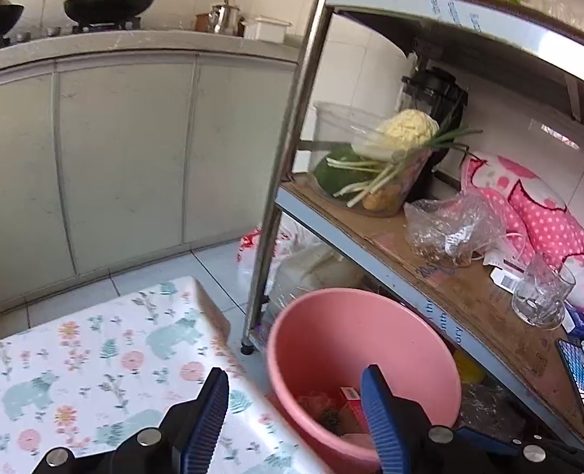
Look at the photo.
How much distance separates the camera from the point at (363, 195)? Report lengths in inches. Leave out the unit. 21.1
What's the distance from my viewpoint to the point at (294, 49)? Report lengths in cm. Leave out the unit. 97.7
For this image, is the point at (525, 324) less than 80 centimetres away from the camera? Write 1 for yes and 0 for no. 1
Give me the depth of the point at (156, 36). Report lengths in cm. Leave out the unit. 68.7
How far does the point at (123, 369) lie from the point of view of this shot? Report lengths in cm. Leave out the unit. 26.0
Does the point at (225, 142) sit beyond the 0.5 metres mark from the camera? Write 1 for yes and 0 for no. 1
